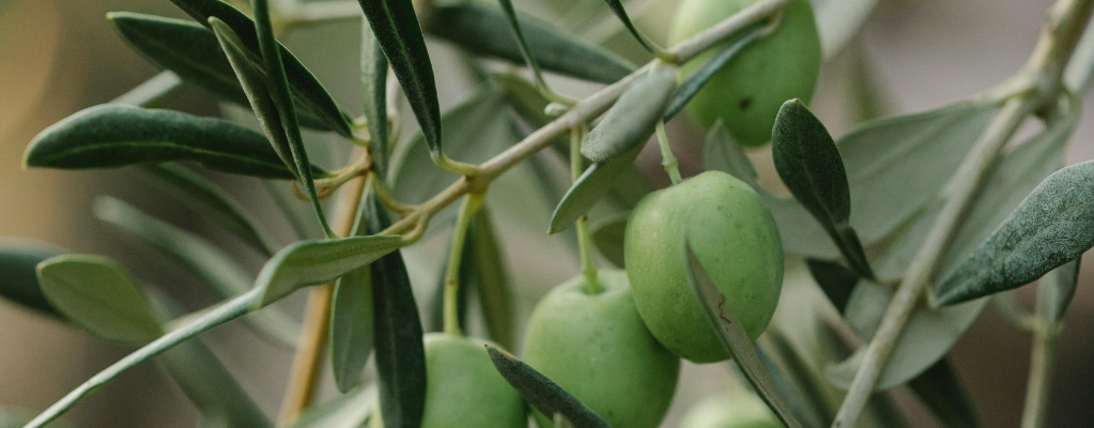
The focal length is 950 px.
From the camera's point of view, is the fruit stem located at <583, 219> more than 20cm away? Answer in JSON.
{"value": false}
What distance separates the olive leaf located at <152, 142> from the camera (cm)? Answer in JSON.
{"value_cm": 12.2}
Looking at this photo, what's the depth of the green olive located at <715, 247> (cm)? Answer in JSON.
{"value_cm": 11.2}
